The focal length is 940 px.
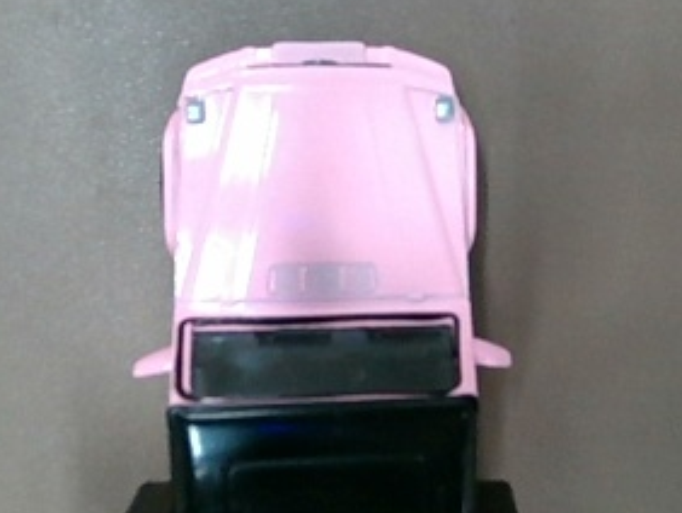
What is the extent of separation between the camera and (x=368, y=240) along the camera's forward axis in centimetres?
14.6

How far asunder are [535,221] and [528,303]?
0.051ft

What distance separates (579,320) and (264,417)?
0.071 meters

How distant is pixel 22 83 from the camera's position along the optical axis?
0.172m

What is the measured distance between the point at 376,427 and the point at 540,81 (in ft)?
0.243

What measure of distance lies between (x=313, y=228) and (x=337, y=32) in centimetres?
4.5

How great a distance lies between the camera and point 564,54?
0.558 ft

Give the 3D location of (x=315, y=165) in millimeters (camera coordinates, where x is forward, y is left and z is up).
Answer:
(148, 4, 14)

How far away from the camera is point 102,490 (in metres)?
0.183

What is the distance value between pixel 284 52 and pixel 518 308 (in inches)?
2.57

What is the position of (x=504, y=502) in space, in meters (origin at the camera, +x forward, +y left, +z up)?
(0.154, -0.027, -0.039)

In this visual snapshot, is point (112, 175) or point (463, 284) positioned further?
point (112, 175)

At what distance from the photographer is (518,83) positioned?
17.1cm

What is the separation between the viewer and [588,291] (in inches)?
6.96

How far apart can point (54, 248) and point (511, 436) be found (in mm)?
93

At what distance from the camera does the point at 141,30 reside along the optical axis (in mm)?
171

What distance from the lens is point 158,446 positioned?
182 millimetres

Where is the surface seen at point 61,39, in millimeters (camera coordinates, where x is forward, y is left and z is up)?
(171, 51, 40)

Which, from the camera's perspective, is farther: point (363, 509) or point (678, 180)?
point (678, 180)

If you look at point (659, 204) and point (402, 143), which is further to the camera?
point (659, 204)

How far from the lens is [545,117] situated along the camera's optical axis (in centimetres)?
17.2
